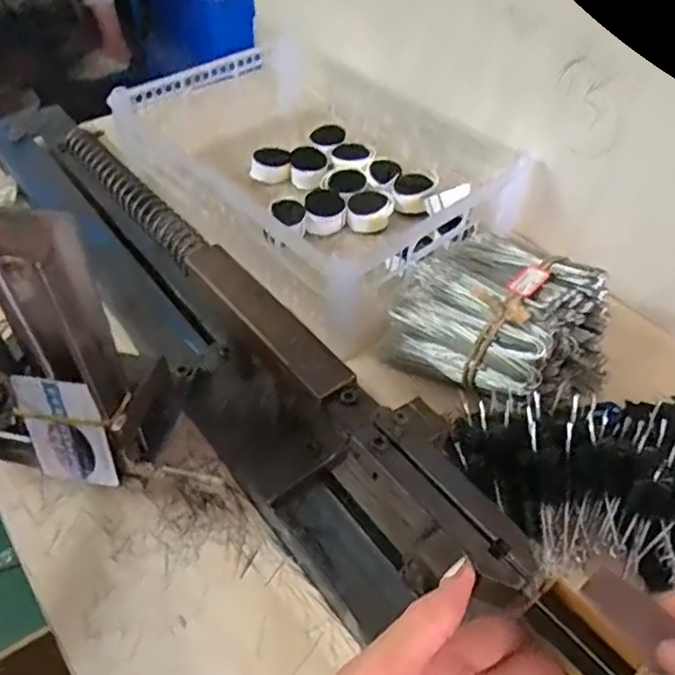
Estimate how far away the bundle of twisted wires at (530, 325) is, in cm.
56.2
